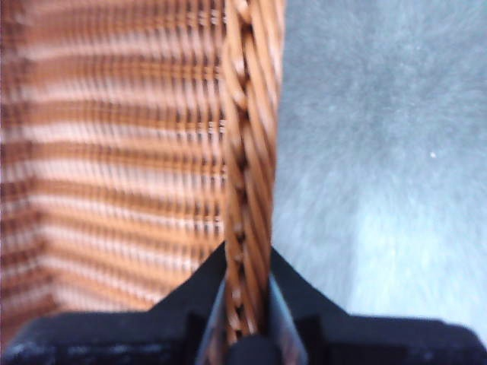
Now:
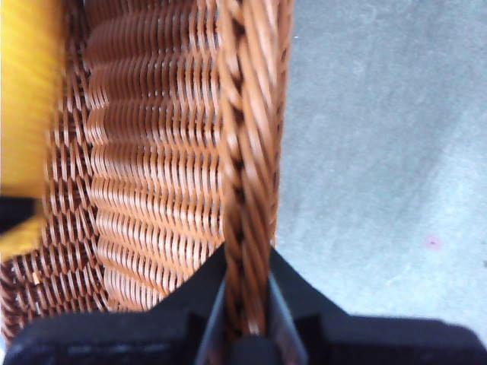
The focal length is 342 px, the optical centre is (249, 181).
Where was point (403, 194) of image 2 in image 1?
hidden
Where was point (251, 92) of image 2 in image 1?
moved
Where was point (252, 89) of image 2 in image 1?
moved
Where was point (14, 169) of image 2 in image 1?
out of view
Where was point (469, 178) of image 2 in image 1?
[337, 265]
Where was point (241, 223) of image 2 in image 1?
moved
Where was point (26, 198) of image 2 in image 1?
out of view
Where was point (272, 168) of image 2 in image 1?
moved
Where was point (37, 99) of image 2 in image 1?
out of view
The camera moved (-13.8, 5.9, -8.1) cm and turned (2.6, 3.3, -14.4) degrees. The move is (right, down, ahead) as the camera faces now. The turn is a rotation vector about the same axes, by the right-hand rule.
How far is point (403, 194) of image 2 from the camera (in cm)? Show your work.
Match in image 1: hidden, so can't triangulate
Depth by eye ≈ 26.1 cm
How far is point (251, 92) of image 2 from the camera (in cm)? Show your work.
Match in image 1: it moved, so can't triangulate
Depth by eye ≈ 9.2 cm
